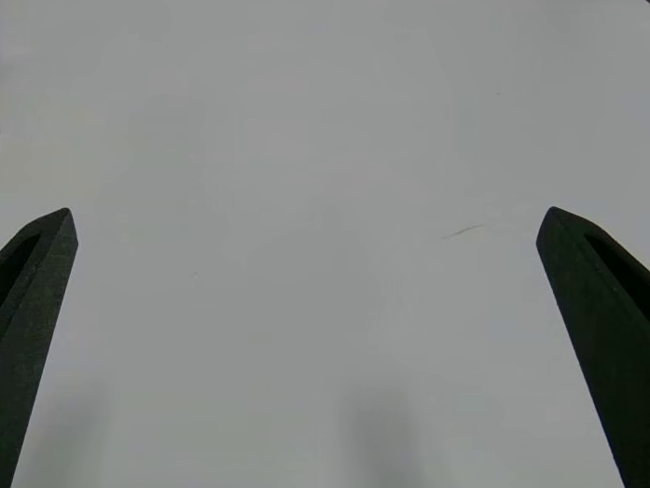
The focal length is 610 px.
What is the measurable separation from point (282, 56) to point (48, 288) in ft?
1.117

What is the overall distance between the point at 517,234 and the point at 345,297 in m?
0.089

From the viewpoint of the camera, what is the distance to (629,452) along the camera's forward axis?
93mm

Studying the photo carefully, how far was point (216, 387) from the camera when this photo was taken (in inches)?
8.53

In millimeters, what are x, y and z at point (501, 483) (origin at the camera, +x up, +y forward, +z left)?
(-76, 197, -55)

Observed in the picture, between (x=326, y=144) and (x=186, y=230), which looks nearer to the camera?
(x=186, y=230)

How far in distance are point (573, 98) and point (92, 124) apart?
0.935ft

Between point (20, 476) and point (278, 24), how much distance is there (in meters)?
0.364

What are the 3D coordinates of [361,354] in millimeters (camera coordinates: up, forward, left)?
(-42, 231, -13)

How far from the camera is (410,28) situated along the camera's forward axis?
449 millimetres

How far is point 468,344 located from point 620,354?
144 millimetres

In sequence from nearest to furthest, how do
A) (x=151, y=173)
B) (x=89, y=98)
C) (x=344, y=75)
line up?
(x=151, y=173)
(x=89, y=98)
(x=344, y=75)

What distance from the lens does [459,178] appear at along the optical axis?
31.6cm

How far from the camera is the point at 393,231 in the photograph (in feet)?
0.932

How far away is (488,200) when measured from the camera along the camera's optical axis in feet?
0.996

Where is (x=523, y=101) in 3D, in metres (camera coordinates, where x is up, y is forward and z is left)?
(0.084, 0.375, -0.116)

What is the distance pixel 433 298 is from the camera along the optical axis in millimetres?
255

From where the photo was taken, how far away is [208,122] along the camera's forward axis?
348 mm

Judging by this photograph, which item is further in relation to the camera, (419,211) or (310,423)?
(419,211)

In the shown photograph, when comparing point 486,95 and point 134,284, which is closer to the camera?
point 134,284

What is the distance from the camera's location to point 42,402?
0.206 meters

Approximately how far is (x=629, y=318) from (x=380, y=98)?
0.972ft

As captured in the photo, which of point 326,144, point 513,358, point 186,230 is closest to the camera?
point 513,358
